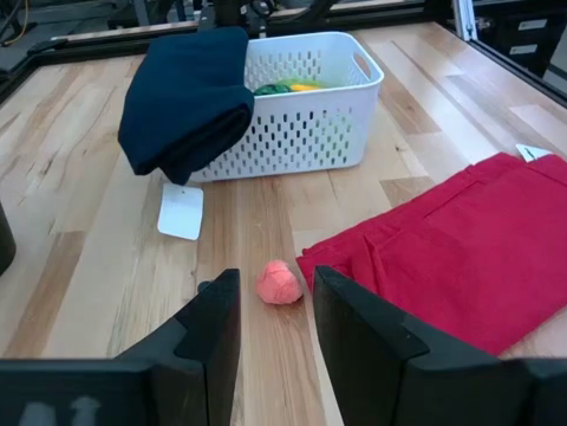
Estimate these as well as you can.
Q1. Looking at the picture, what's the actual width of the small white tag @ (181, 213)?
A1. Around 3.5 centimeters, I'd say.

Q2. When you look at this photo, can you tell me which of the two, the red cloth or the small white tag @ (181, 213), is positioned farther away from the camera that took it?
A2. My answer is the small white tag.

